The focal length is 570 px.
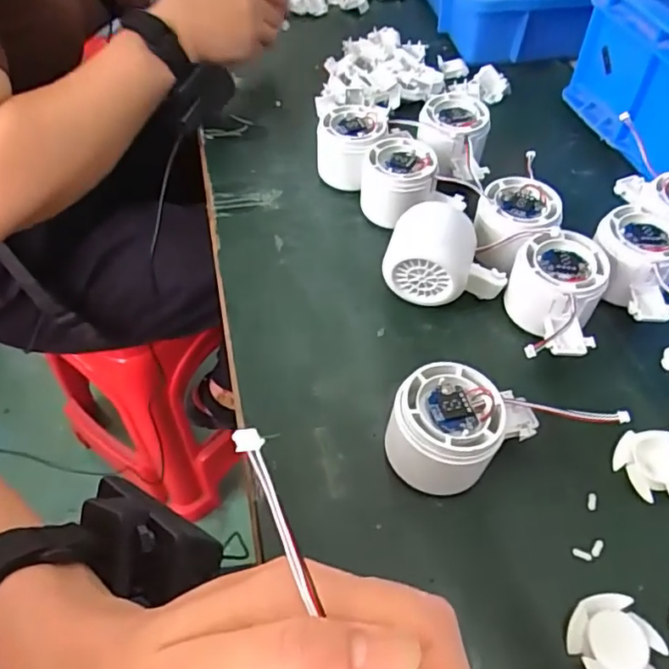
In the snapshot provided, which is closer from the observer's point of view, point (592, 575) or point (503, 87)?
point (592, 575)

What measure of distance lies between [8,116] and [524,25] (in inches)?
19.26

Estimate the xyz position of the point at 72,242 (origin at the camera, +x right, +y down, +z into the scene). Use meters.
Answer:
(-0.288, -0.102, 0.625)

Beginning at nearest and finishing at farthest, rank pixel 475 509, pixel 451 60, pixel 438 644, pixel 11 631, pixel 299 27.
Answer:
1. pixel 438 644
2. pixel 11 631
3. pixel 475 509
4. pixel 451 60
5. pixel 299 27

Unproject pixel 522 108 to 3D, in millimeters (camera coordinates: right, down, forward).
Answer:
(192, -231, 575)

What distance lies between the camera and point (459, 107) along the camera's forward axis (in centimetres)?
47.9

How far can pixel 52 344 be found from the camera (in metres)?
0.684

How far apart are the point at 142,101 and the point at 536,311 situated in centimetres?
34.8

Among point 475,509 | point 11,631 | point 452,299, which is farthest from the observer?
point 452,299

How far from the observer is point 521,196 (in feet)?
1.363

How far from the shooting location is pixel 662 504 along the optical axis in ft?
1.082

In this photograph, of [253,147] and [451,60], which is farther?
[451,60]

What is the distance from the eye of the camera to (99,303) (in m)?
0.654

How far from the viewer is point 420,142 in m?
0.456

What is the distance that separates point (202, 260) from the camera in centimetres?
63.6

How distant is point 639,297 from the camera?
39.1 cm

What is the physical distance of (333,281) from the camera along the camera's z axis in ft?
1.415

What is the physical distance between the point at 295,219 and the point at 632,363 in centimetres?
27.2

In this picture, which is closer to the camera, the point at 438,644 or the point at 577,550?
the point at 438,644

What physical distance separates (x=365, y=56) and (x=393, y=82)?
55 mm

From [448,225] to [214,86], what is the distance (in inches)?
10.44

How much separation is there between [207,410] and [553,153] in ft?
2.131

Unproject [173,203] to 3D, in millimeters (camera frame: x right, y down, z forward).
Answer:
(-187, -153, 658)
